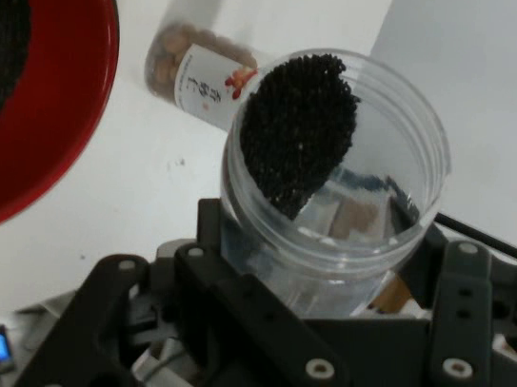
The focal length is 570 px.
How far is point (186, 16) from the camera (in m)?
0.44
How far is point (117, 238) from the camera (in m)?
0.49
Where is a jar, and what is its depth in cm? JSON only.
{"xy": [196, 68], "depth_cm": 40.3}
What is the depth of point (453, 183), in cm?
111.1
